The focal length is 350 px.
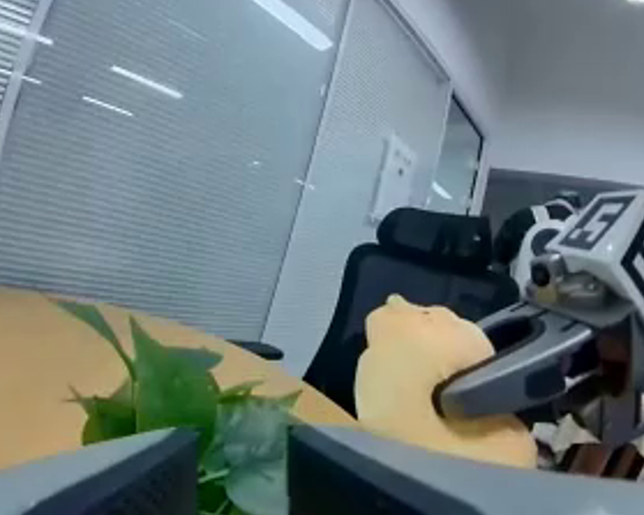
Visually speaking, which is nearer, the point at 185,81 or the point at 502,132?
the point at 185,81

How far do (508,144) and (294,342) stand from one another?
112.16 inches

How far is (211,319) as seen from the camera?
49.29 inches

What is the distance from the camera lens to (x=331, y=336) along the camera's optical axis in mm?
1108

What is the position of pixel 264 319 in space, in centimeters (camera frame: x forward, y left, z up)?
(145.9, 24.1, -26.8)

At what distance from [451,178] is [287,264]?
181.6 cm

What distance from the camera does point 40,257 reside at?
2.507 feet

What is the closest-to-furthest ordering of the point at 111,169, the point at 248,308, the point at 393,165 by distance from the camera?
the point at 111,169 < the point at 248,308 < the point at 393,165

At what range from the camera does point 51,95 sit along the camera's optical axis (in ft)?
2.315

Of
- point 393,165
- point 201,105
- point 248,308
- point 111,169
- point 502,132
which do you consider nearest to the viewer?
point 111,169

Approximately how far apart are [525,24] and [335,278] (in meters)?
3.265

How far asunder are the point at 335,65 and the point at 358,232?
82.2 cm

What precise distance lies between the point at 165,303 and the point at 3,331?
0.659 meters

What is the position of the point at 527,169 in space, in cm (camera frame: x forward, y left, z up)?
(303.5, -188.7, 78.2)

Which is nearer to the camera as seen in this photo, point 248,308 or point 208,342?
point 208,342

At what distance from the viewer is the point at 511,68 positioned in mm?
3192

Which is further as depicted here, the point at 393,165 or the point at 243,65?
the point at 393,165

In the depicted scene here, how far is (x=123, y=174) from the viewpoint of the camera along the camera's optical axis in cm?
90.6

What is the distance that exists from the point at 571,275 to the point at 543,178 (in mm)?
3360

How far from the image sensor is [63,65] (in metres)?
0.709

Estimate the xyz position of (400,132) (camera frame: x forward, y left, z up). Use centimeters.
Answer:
(198.4, -46.6, 71.4)

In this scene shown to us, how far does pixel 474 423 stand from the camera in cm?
18.4

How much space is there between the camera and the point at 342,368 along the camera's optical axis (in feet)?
3.442
